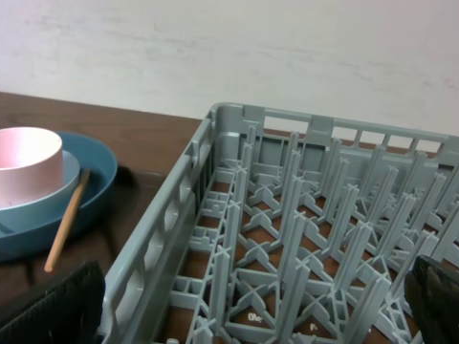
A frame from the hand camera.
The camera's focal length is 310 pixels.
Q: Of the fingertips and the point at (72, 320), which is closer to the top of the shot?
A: The fingertips
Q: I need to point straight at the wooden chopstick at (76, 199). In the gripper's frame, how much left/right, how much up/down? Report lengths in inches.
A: Left: 6.4 in, down: 2.8 in
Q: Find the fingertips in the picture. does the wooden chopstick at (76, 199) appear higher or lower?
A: Higher
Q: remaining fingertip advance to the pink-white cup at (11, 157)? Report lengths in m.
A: 0.202 m
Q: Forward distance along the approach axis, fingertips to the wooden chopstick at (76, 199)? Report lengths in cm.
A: 17.5 cm
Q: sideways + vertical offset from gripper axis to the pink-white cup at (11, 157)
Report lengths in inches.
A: Left: 9.1 in, down: 1.6 in
